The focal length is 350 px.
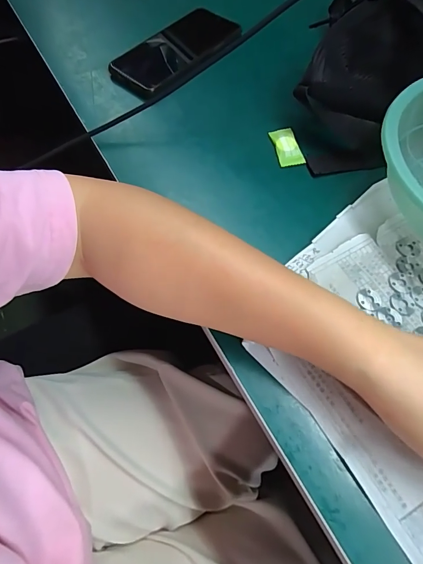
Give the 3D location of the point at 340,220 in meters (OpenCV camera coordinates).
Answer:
(0.108, -0.056, 0.317)

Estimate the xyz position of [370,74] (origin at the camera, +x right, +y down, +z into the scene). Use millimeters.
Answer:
(148, -197, 327)

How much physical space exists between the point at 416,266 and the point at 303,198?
0.10 metres

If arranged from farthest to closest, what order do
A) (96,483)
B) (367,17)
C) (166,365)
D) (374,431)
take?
(166,365)
(96,483)
(367,17)
(374,431)

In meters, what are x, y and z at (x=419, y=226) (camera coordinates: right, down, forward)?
(0.163, -0.048, 0.303)

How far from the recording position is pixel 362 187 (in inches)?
12.89

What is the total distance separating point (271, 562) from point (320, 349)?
0.32 meters

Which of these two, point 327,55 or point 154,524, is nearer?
point 327,55

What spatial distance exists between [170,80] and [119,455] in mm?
414

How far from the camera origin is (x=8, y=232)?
21.1cm

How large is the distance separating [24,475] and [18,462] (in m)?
0.01

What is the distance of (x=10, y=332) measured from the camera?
0.57 m

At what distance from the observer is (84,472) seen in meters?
0.40

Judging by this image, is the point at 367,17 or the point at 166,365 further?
the point at 166,365

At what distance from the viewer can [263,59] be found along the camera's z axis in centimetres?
43.4

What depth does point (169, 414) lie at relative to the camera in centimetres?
42.9

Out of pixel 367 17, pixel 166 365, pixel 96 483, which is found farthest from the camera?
pixel 166 365

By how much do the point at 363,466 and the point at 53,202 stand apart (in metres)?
0.26

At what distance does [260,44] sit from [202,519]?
1.997 feet

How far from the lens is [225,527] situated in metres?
0.46

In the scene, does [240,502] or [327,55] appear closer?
[327,55]

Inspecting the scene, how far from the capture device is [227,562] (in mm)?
420

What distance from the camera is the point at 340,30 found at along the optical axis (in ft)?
1.04
